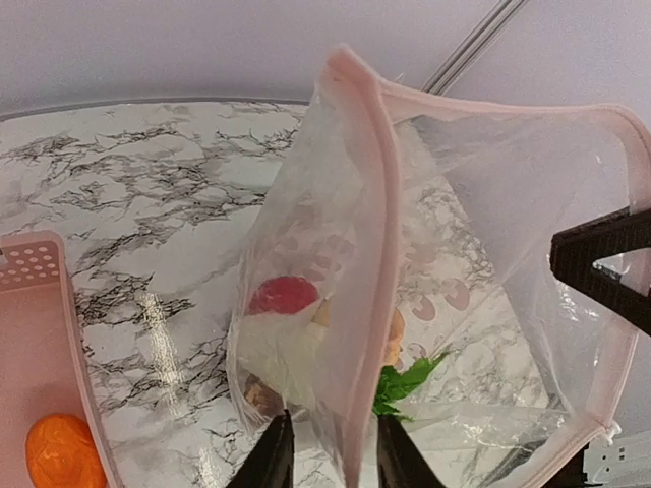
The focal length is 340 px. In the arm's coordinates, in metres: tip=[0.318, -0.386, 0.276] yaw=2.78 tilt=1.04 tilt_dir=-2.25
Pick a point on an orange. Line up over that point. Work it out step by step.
Orange: pixel (62, 452)
Where the gripper would land: (210, 425)
Offset right in the picture ≈ -0.131 m
Offset up in the picture ≈ -0.046 m
Picture right, in the arm's axes = (cos(yaw), sin(yaw)) = (cos(2.78), sin(2.78)) = (-0.935, 0.354)
Picture up, in the arm's axes = (-sin(yaw), cos(yaw)) = (-0.354, -0.935)
Move = offset right × picture right + offset up × picture up = -0.131 × (-0.935, 0.354) + (-0.046) × (-0.354, -0.935) = (0.139, -0.003) m
New position = tip + move = (0.318, -0.386) + (0.139, -0.003) = (0.457, -0.389) m
Distance to move = √(0.139² + (-0.003)²) = 0.139 m
Lined up before moving (within 0.02 m)? 0.139 ≥ 0.02, so no
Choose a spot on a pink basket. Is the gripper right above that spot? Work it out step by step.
Pink basket: pixel (44, 380)
Where the gripper would land: (210, 425)
Offset right in the picture ≈ -0.174 m
Offset up in the picture ≈ 0.011 m
Picture right, in the arm's axes = (cos(yaw), sin(yaw)) = (cos(2.78), sin(2.78)) = (-0.935, 0.354)
Picture up, in the arm's axes = (-sin(yaw), cos(yaw)) = (-0.354, -0.935)
Move = offset right × picture right + offset up × picture up = -0.174 × (-0.935, 0.354) + 0.011 × (-0.354, -0.935) = (0.159, -0.072) m
New position = tip + move = (0.318, -0.386) + (0.159, -0.072) = (0.477, -0.458) m
Distance to move = √(0.159² + (-0.072)²) = 0.175 m
Lined up (within 0.02 m)? 0.175 ≥ 0.02, so no
